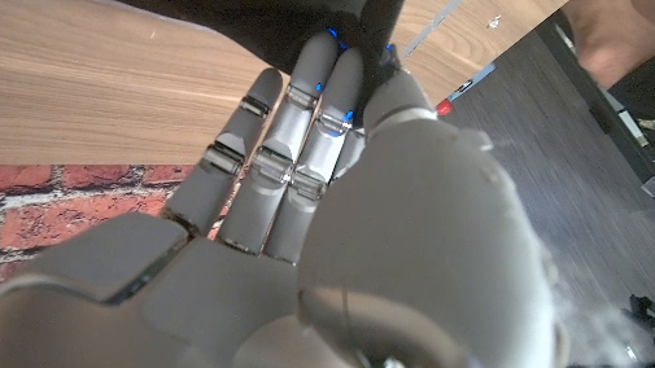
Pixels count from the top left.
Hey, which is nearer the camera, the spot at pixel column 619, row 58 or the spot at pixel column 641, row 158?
the spot at pixel column 619, row 58
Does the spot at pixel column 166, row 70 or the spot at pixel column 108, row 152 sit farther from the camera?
the spot at pixel column 108, row 152
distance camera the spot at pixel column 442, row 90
approx. 59.0cm
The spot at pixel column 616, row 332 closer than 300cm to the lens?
yep
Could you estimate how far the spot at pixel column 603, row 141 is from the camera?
approx. 131.5cm
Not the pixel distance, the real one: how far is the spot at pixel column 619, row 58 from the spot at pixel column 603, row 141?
approx. 76.2cm
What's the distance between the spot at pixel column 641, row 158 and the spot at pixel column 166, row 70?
approx. 169.0cm
